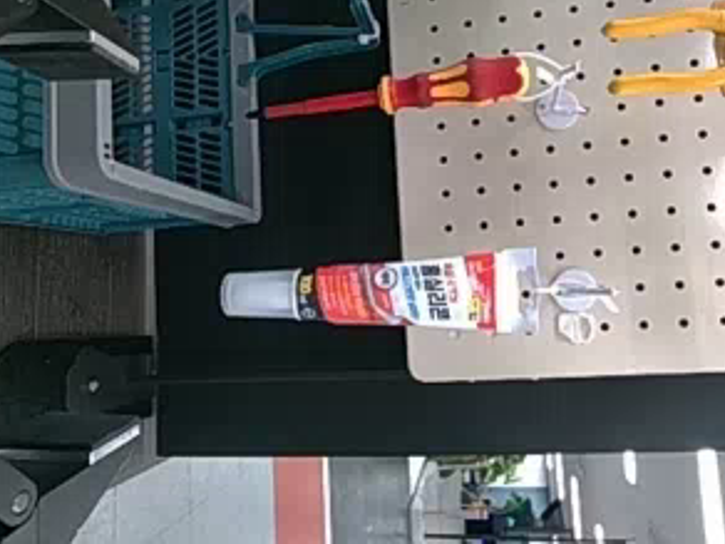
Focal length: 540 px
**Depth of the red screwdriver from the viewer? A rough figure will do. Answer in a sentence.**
It's about 354 mm away.

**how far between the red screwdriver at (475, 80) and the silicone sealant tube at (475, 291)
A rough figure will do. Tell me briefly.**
138 mm

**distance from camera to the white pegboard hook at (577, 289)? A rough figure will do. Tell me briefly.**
Approximately 417 mm.

